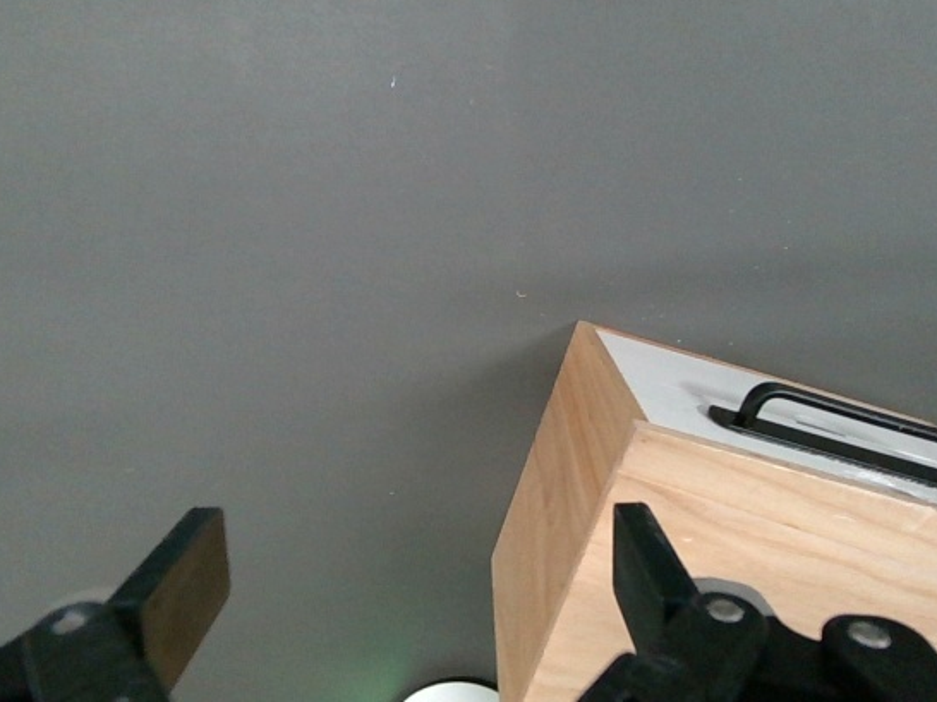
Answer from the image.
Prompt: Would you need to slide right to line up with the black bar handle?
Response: yep

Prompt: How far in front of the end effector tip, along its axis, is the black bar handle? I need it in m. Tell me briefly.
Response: About 0.263 m, forward only.

